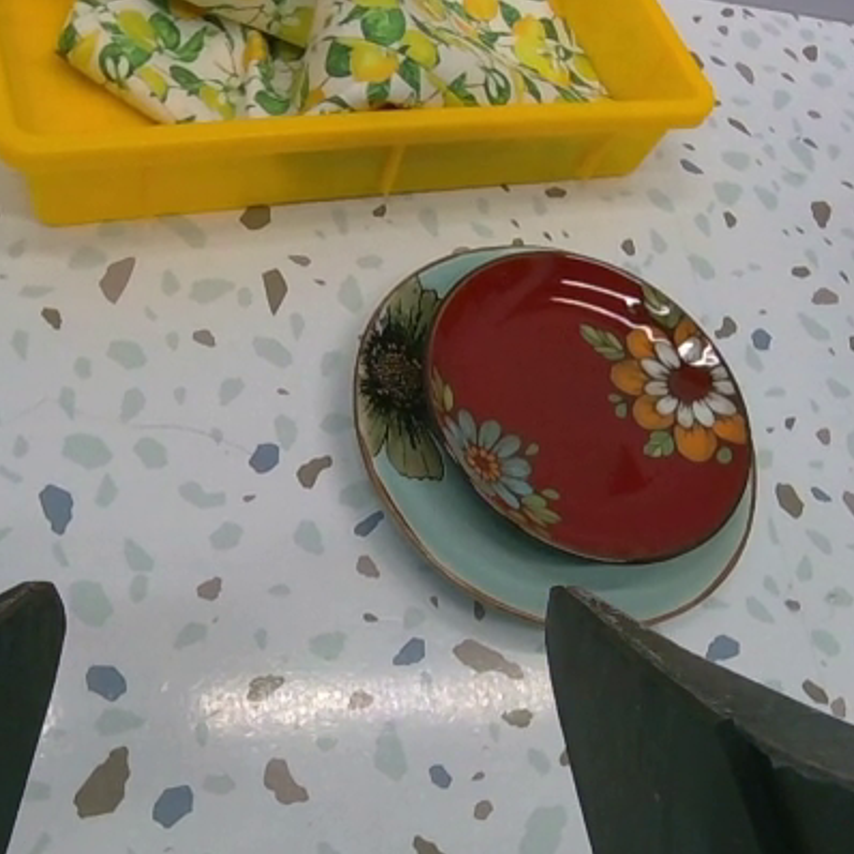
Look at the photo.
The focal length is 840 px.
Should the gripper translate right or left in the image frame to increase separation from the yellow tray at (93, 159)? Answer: Right.
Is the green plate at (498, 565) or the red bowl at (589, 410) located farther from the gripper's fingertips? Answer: The red bowl.
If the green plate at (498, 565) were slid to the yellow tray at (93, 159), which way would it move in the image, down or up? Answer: Up.
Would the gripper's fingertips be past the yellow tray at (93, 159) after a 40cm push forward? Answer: Yep.
